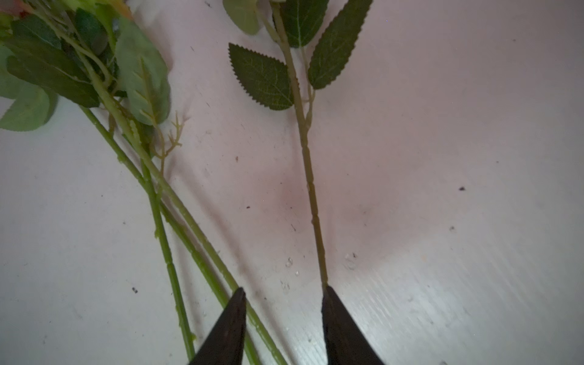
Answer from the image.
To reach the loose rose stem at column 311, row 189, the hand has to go right.
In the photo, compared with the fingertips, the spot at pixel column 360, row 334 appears lower.
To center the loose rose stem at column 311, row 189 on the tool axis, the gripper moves 2.2 cm right and 2.4 cm up.
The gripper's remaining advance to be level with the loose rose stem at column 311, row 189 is 5.4 cm.
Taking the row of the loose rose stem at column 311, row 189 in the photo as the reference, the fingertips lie below it.
